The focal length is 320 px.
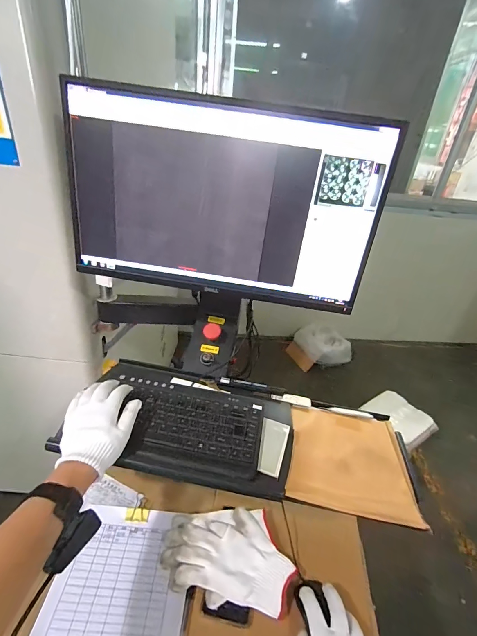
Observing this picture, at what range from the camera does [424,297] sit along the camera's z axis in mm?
1920

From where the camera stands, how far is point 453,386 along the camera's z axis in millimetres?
2172

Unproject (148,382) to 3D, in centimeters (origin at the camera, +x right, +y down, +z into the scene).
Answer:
(-17.4, 12.6, 61.8)

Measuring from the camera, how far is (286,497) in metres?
0.462

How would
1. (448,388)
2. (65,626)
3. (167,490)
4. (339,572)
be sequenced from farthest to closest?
(448,388), (167,490), (339,572), (65,626)

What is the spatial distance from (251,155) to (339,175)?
14.7 centimetres

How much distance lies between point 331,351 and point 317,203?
4.716 ft

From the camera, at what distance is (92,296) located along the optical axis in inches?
30.81

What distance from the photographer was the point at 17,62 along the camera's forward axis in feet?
1.749

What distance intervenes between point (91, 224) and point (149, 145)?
17.9 centimetres

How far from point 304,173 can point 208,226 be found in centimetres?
18.4

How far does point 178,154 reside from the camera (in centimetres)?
53.4

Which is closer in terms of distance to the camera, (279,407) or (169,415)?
(169,415)

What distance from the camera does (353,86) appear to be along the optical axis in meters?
2.072

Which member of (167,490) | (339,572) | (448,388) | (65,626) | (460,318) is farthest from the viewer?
(448,388)

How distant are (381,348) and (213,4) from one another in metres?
2.078

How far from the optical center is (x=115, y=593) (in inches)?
19.70

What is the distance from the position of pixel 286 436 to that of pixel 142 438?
244mm

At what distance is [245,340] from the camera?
2.573 ft

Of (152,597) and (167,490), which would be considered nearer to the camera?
(152,597)

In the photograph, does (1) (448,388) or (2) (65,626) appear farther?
(1) (448,388)

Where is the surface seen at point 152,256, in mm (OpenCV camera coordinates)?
(-165, -118, 610)

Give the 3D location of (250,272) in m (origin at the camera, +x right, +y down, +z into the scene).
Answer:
(0.022, -0.085, 0.591)
